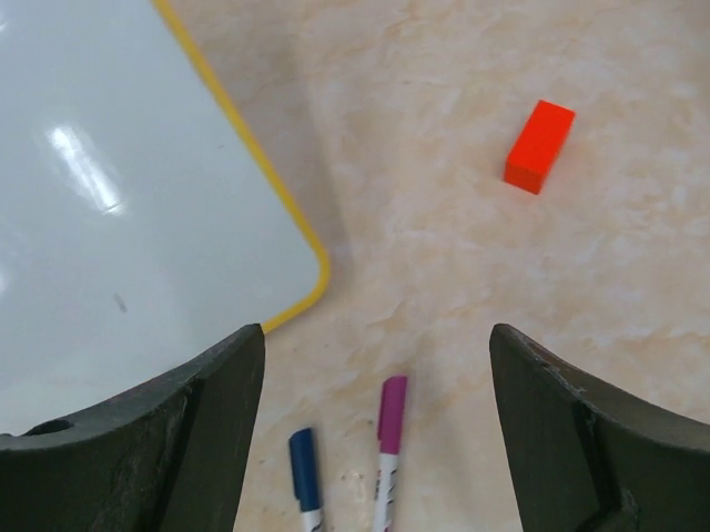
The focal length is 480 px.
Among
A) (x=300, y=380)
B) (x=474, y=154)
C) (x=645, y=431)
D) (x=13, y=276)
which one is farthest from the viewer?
(x=474, y=154)

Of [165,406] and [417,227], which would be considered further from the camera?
[417,227]

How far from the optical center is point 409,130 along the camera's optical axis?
331 millimetres

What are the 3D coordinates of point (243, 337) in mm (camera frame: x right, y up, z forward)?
(-28, -18, 125)

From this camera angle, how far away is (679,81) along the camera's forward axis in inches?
11.94

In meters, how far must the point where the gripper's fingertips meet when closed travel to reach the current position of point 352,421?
0.140

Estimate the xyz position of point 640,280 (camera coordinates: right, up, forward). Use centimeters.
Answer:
(16.6, -0.9, 26.6)

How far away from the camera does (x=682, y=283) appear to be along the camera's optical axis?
260mm

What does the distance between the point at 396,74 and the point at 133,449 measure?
1.083ft

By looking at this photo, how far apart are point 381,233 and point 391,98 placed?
0.106 m

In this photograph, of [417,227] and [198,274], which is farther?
[417,227]

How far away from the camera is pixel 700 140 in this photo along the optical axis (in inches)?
11.30

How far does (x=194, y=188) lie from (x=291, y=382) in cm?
12.3

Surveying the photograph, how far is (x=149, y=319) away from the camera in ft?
0.851

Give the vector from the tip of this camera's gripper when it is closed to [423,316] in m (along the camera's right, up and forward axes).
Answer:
(0.033, -0.009, 0.136)

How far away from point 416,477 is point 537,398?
0.176 meters

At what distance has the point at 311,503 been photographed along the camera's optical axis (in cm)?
25.2

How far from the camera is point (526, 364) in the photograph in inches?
4.26

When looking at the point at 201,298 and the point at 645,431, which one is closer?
the point at 645,431

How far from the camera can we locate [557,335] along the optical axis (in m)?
0.265

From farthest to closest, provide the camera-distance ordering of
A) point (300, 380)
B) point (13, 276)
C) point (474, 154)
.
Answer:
point (474, 154), point (300, 380), point (13, 276)

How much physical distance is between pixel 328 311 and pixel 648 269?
0.191m

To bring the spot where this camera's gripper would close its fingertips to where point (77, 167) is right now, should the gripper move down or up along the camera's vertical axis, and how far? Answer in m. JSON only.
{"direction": "up", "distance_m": 0.066}

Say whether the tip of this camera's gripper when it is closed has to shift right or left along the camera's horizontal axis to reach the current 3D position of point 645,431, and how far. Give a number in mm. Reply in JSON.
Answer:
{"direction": "right", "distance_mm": 36}

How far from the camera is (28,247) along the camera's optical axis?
9.29 inches

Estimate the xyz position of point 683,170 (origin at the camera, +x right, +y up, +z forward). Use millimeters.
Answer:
(206, 60, 283)

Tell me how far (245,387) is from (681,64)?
1.154 ft
